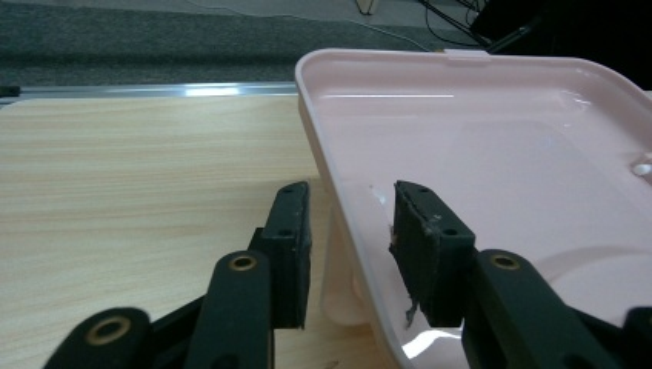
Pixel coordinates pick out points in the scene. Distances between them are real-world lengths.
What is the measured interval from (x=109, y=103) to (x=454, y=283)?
0.26 meters

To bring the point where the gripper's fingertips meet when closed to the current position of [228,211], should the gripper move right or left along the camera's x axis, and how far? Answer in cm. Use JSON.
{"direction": "left", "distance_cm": 7.3}

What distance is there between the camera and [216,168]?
23.0 cm

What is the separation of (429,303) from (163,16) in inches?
55.40

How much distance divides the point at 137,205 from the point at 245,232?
68 millimetres

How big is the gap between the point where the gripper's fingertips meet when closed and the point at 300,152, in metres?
0.15

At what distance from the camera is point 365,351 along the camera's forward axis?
0.19m

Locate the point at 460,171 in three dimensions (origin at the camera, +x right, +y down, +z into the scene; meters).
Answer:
(0.078, -0.008, 0.192)

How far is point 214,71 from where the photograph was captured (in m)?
1.10

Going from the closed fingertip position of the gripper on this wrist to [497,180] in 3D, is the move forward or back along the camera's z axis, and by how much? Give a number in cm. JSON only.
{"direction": "forward", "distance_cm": 7.9}

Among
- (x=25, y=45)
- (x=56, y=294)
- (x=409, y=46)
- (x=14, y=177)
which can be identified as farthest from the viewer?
(x=409, y=46)

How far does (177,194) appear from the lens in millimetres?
214

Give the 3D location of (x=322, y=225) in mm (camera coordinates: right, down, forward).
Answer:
(-2, 27, 227)

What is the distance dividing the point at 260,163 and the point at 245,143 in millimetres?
20

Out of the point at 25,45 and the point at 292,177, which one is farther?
the point at 25,45

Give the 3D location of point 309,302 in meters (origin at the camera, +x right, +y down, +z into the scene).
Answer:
(-0.009, 0.070, 0.199)

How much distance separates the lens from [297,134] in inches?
10.29

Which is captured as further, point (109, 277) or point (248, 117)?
point (248, 117)

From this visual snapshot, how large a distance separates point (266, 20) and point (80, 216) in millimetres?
1279

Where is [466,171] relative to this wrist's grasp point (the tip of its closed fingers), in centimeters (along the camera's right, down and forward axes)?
(7.2, -1.5, 7.9)

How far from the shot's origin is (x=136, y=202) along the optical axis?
0.21 m

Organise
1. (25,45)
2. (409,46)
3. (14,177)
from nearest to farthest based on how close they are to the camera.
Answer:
(14,177) < (25,45) < (409,46)

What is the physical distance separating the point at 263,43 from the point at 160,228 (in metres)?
1.16

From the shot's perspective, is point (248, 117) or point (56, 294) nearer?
point (56, 294)

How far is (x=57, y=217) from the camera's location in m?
0.19

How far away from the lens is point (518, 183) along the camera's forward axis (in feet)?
0.64

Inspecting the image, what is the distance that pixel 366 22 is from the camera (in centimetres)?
141.3
